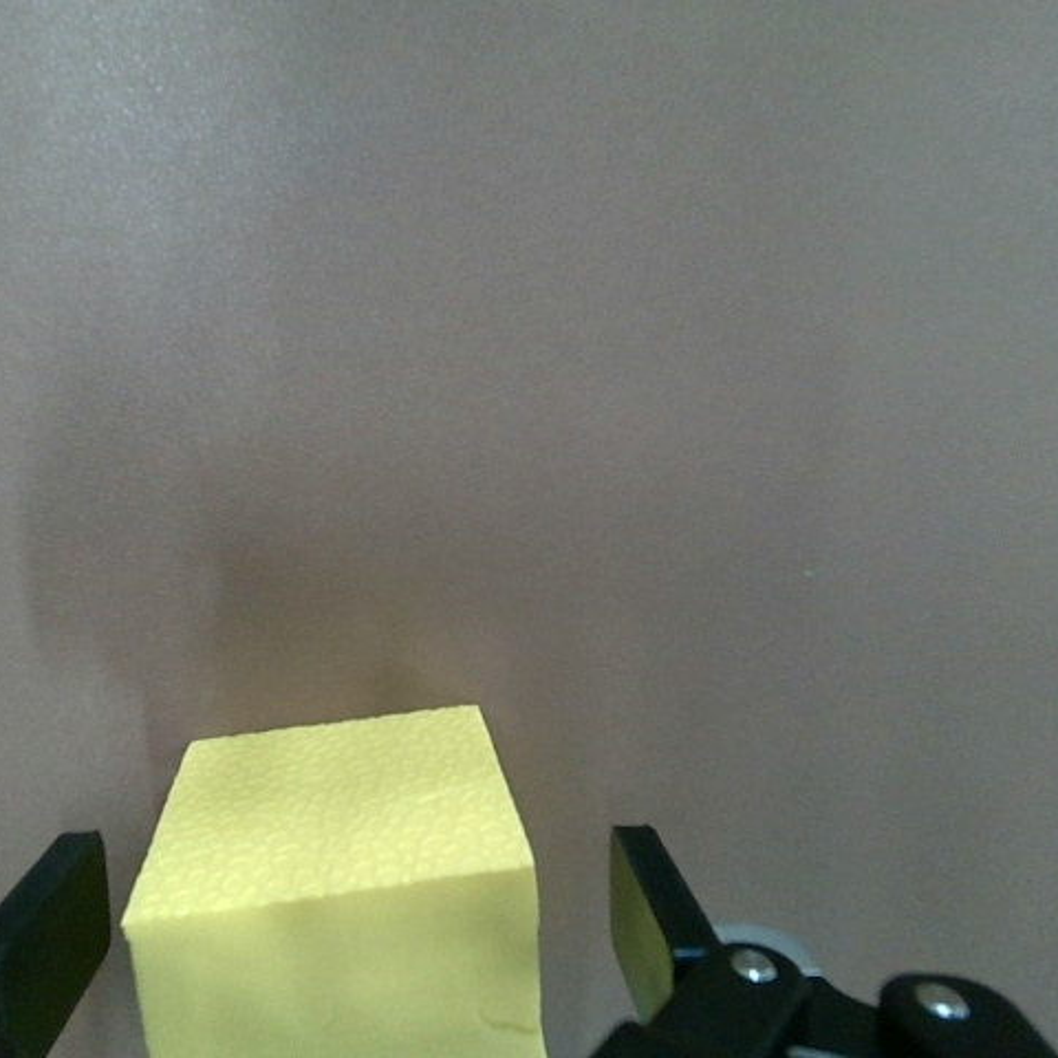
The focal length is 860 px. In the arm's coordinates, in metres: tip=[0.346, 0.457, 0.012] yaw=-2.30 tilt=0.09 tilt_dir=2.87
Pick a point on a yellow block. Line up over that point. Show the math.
Yellow block: pixel (333, 902)
Where the gripper would land: (358, 843)
Gap right in the image ≈ -0.003 m
Gap up in the image ≈ 0.019 m (as if seen from straight overhead; perspective puts the point's pixel below the landing spot)
Image right, in the arm's axes = (cos(yaw), sin(yaw)) = (cos(-2.30), sin(-2.30)) = (-0.666, -0.746)
Image up, in the arm's axes = (-sin(yaw), cos(yaw)) = (0.746, -0.666)
Move = gap right × image right + gap up × image up = -0.003 × (-0.666, -0.746) + 0.019 × (0.746, -0.666) = (0.016, -0.010) m
Target = tip + move = (0.346, 0.457) + (0.016, -0.010) = (0.362, 0.447) m
Distance to move = √(0.016² + (-0.010)²) = 0.019 m
Lined up before the move (within 0.02 m)? 0.019 < 0.02, so yes
